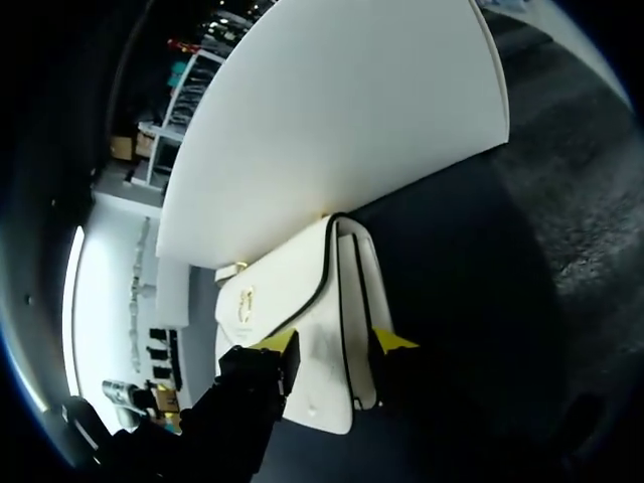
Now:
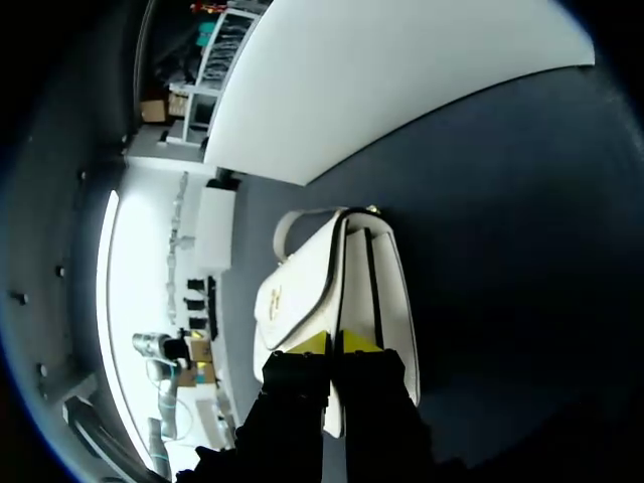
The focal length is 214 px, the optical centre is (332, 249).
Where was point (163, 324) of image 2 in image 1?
[128, 373]
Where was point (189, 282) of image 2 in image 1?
[151, 331]
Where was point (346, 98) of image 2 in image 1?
[252, 218]
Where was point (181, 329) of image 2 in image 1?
[147, 381]
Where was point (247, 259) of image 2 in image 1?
[201, 320]
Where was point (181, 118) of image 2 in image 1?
[146, 159]
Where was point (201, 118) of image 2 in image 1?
[165, 161]
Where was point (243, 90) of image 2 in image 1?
[175, 214]
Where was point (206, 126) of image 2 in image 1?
[169, 169]
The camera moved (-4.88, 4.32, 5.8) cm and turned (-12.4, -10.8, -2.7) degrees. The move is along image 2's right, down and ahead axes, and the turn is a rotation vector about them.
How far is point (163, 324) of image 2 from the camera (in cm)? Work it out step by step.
Match in image 1: (128, 373)
Lens distortion: too large to triangulate
Estimated depth ≈ 224.8 cm
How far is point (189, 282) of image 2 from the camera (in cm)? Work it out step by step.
Match in image 1: (151, 331)
Lens distortion: too large to triangulate
Estimated depth ≈ 197.7 cm
